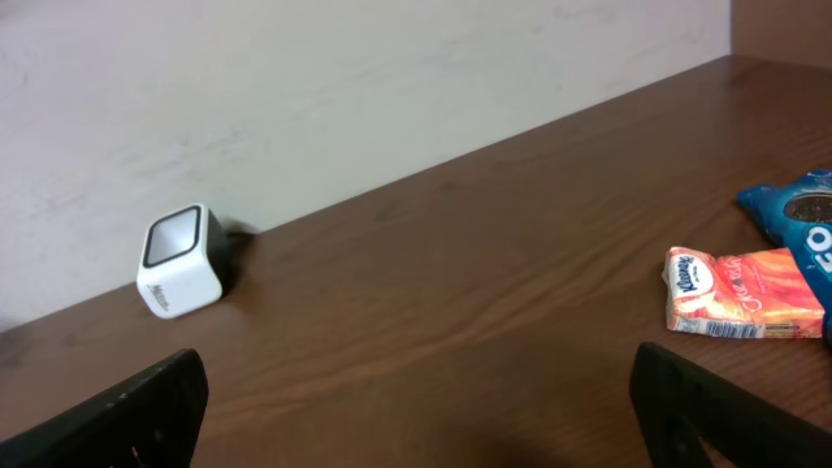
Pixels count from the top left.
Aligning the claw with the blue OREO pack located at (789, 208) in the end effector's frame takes 26.6 cm right and 3.6 cm down.
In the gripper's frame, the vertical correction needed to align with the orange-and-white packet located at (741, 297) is 6.7 cm down.
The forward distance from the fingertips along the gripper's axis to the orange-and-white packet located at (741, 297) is 13.9 cm.
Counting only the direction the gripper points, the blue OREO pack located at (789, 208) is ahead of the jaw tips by 20.6 cm.
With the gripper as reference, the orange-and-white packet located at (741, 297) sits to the right.
